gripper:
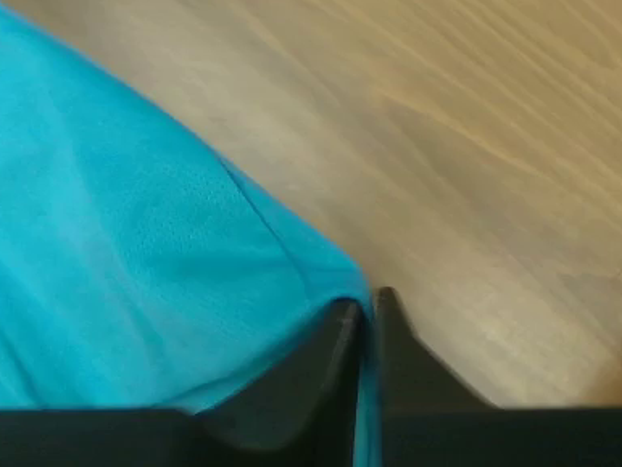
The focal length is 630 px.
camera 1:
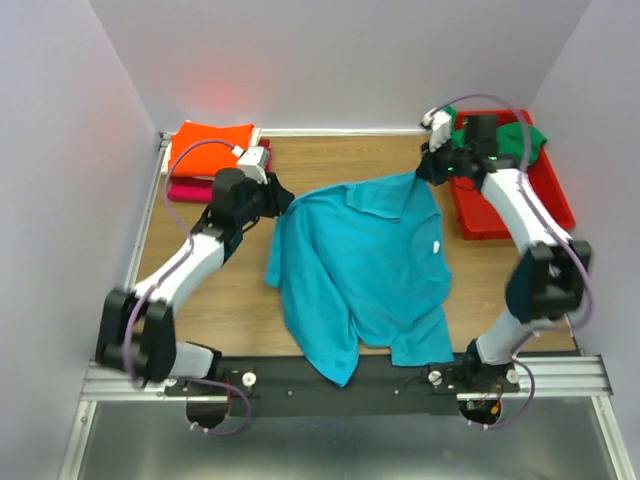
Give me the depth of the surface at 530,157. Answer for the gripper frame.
325 mm
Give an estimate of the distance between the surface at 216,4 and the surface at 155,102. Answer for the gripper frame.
64 mm
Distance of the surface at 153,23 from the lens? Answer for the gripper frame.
356 mm
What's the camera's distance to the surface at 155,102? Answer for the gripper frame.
352 mm
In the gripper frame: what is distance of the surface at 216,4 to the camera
352 mm
